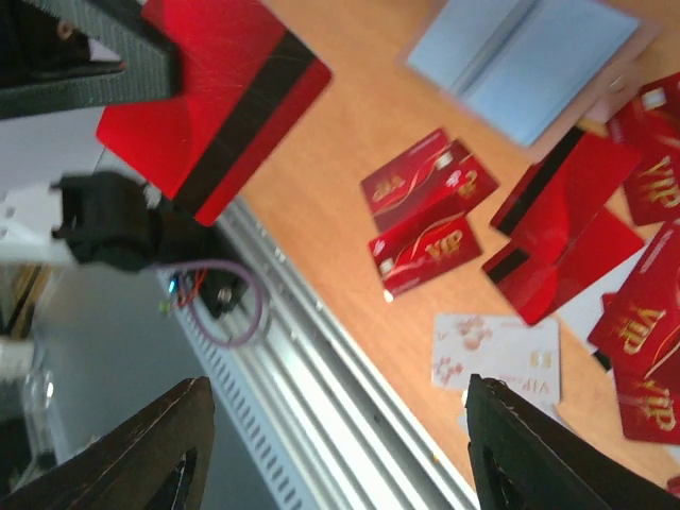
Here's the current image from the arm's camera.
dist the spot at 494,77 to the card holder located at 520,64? 0.018 m
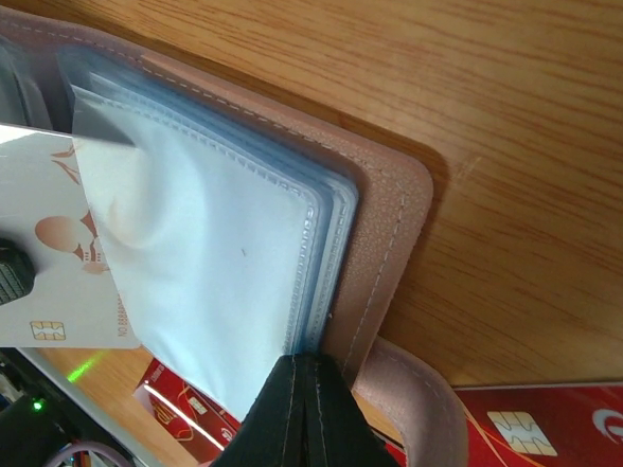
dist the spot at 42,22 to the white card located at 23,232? 0.048 m
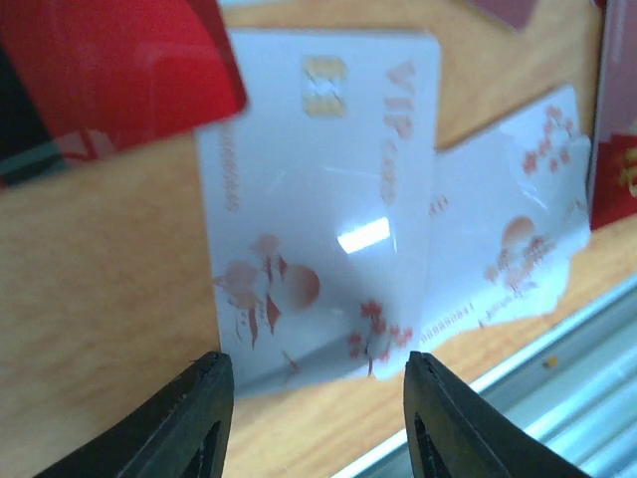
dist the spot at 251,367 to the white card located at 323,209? 0.044 m
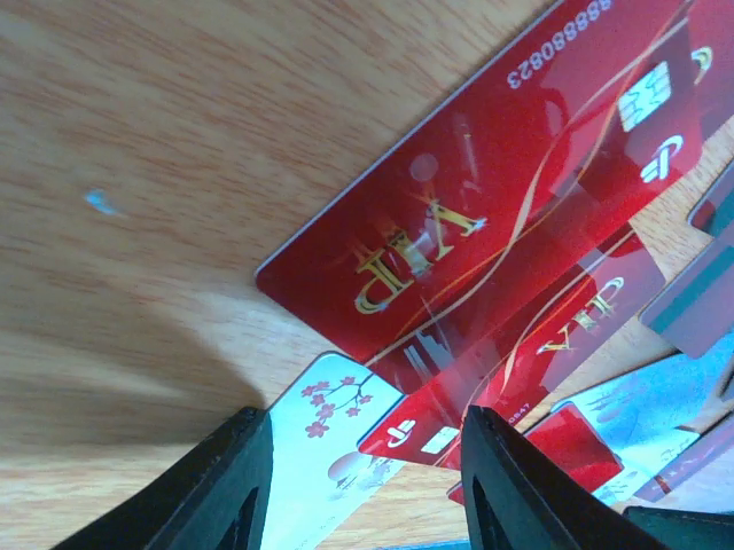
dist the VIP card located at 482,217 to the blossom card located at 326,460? 0.072 m
